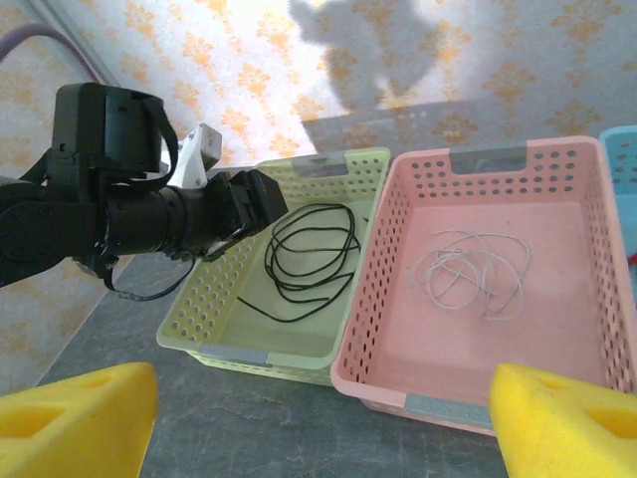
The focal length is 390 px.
- Gust hitting the blue basket at [618, 139] on its centre-facing side: would it move left or right in the photo?
- Right
- The blue basket at [618, 139] never gets reached by a sideways scan starting at the image centre if the scan goes which way, right or left?
- Left
